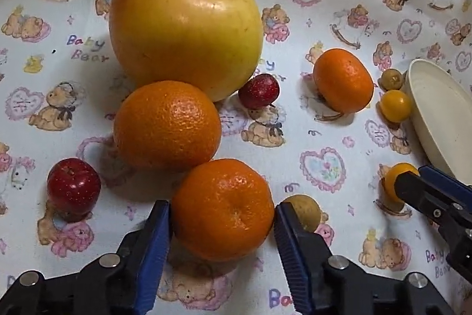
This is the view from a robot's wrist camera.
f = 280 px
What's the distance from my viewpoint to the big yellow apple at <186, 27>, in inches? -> 4.7 in.
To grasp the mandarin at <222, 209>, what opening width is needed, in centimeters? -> 4.2 cm.
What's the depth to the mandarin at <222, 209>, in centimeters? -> 10.4 cm.
